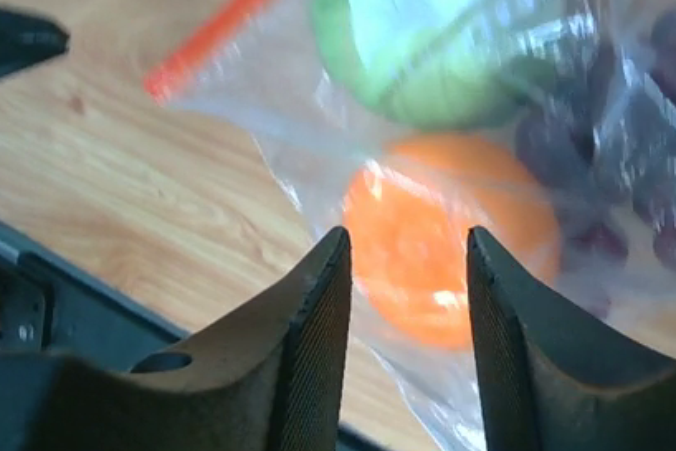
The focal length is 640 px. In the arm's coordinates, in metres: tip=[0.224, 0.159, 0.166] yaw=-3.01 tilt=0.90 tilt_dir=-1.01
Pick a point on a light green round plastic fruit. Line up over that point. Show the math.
Light green round plastic fruit: at (463, 75)
Spot straight below the gripper: (525, 199)
Offset right in the image ≈ -0.023 m
Offset up in the image ≈ 0.043 m
Image right, in the arm's axes = (cos(yaw), sin(yaw)) = (cos(-3.01), sin(-3.01)) = (-0.991, -0.131)
Image up, in the arm's axes = (-sin(yaw), cos(yaw)) = (0.131, -0.991)
Move = offset right * image right + offset up * image up = -0.023 * (-0.991, -0.131) + 0.043 * (0.131, -0.991) = (0.028, -0.040) m
New position = tip + move = (0.224, 0.159) + (0.028, -0.040) = (0.252, 0.119) m
Distance to move = sqrt(0.028^2 + (-0.040)^2) = 0.049 m
Lined up to begin with (within 0.02 m)? 0.049 >= 0.02, so no
